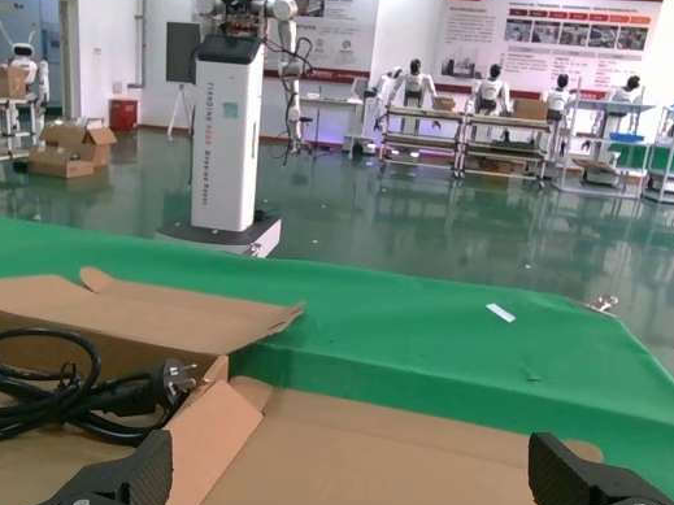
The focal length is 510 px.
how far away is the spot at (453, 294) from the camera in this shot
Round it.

Around 74 centimetres.

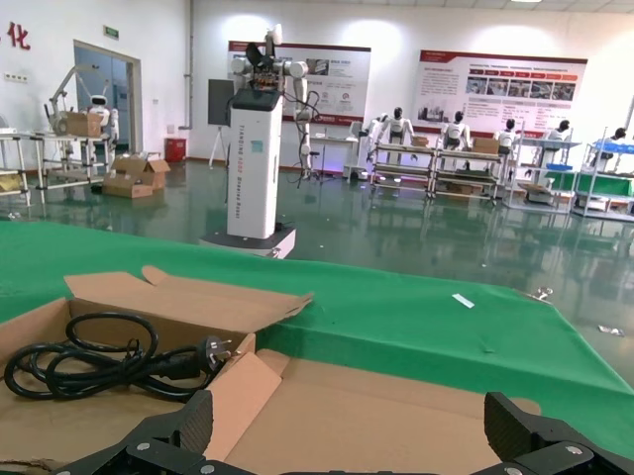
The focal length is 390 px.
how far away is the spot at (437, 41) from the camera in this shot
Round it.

Around 601 centimetres.

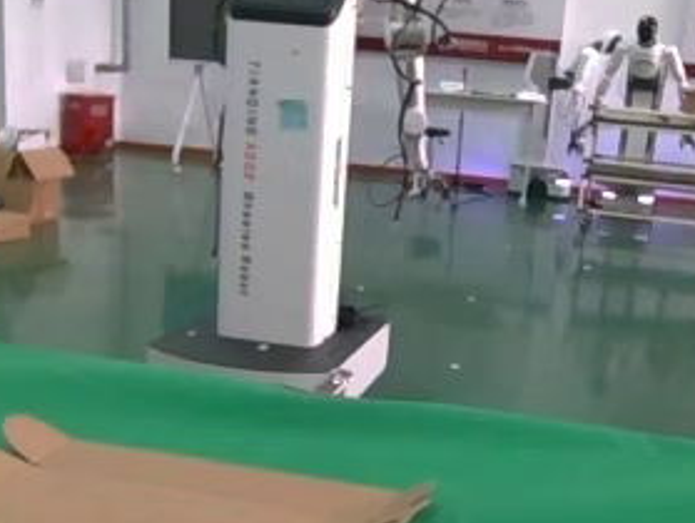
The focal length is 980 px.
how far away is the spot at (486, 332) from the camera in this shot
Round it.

Around 382 centimetres.

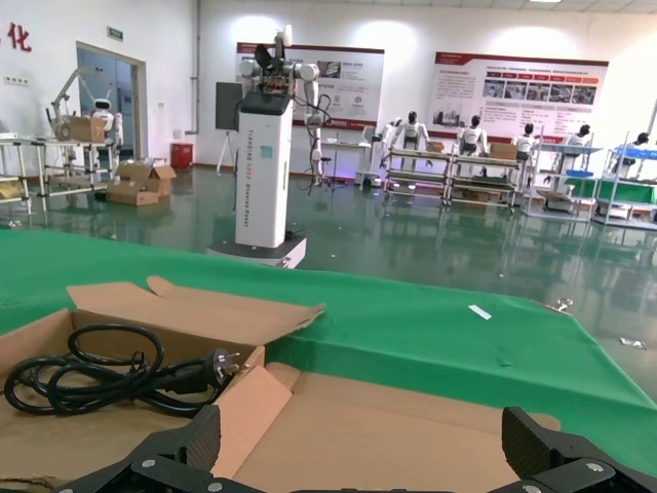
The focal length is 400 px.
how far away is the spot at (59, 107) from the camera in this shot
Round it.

Around 483 centimetres.

